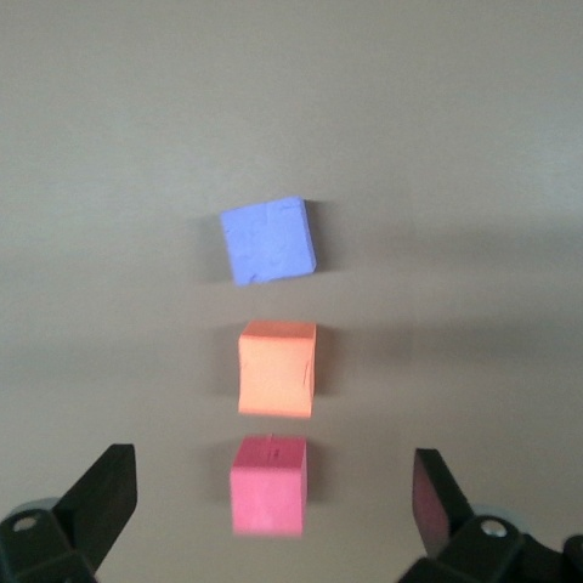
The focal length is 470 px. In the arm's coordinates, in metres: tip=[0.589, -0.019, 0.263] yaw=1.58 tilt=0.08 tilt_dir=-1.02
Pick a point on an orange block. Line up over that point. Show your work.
Orange block: pixel (275, 349)
Where the gripper would land: (310, 340)
Error right in the image ≈ -0.028 m
Error up in the image ≈ -0.006 m
Image right, in the arm's axes = (cos(yaw), sin(yaw)) = (cos(1.58), sin(1.58)) = (-0.009, 1.000)
Image up, in the arm's axes = (-sin(yaw), cos(yaw)) = (-1.000, -0.009)
Move = error right · image right + error up · image up = -0.028 · (-0.009, 1.000) + (-0.006) · (-1.000, -0.009) = (0.006, -0.028) m
Goal = tip + move = (0.589, -0.019) + (0.006, -0.028) = (0.595, -0.047) m
Distance to move = √(0.006² + (-0.028)²) = 0.029 m
Lined up before moving (within 0.02 m)? 0.029 ≥ 0.02, so no
